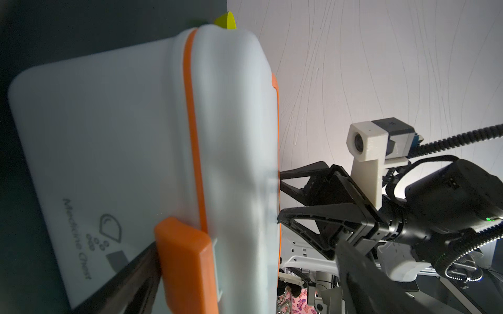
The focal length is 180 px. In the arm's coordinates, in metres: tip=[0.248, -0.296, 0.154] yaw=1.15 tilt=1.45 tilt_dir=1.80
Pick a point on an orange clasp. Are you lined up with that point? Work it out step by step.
Orange clasp: pixel (184, 261)
Where the gripper would land if lowered vertically: (111, 244)
Error right in the image ≈ -0.020 m (measured in the arm's xy plane; from this camera angle, the point appears right of the landing spot)
Error up in the image ≈ 0.002 m
Image right, in the arm's axes = (cos(yaw), sin(yaw)) = (cos(1.15), sin(1.15)) = (0.408, 0.913)
Image up, in the arm's axes = (-sin(yaw), cos(yaw)) = (-0.913, 0.408)
Move = error right · image right + error up · image up = -0.020 · (0.408, 0.913) + 0.002 · (-0.913, 0.408) = (-0.010, -0.017) m
Goal = tip + move = (0.248, -0.296) + (-0.010, -0.017) = (0.238, -0.313) m
Distance to move = √((-0.010)² + (-0.017)²) = 0.01972 m
Lined up (within 0.02 m)? 0.01972 < 0.02, so yes
